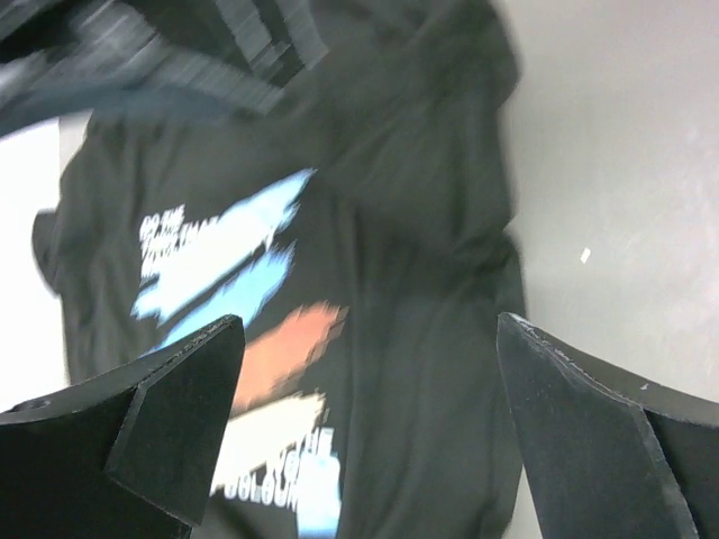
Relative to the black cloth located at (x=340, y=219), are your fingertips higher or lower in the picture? lower
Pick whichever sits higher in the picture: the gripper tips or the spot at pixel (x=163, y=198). the spot at pixel (x=163, y=198)
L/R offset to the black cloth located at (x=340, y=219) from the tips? left 1.8 cm
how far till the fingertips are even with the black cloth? 12.6 cm
